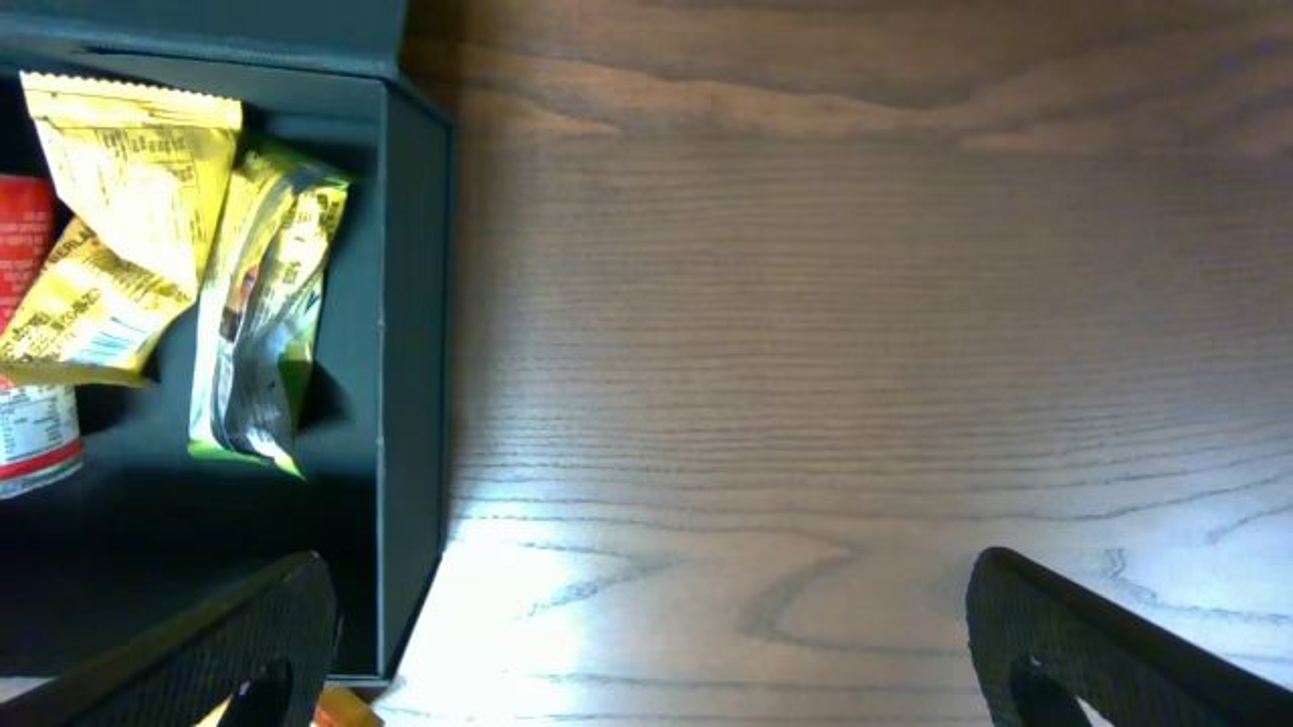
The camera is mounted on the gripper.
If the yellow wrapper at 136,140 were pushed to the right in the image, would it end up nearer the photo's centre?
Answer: yes
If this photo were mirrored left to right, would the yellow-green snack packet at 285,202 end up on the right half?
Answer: yes
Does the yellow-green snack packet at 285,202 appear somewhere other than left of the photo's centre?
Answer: no
